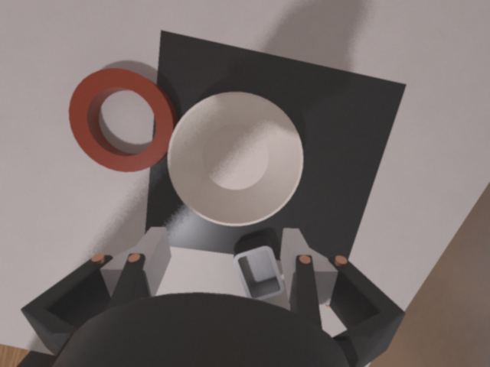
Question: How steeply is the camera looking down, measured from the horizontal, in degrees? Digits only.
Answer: 75

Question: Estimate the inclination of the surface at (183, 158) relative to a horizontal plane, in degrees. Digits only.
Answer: 57

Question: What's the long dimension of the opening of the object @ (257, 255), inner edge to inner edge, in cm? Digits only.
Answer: 7

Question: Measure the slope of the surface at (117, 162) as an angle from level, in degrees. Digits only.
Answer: 0

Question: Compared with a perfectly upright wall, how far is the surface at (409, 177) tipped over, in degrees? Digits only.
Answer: 90

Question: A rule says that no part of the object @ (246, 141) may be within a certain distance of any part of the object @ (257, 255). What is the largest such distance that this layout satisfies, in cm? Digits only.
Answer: 5

